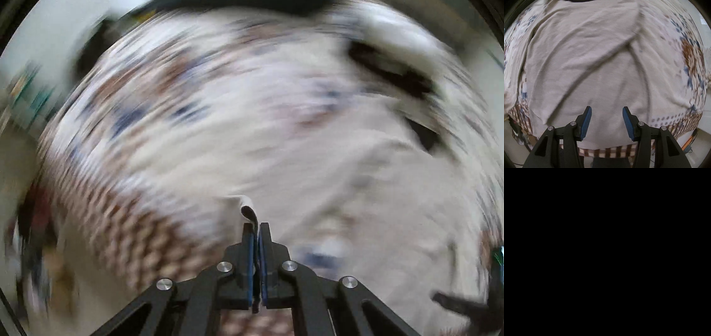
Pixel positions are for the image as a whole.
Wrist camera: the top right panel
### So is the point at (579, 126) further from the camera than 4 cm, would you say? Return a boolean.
True

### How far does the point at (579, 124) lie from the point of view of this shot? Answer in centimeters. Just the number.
7.6

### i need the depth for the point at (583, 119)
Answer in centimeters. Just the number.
8.4

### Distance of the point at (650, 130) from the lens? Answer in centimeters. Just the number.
6.1

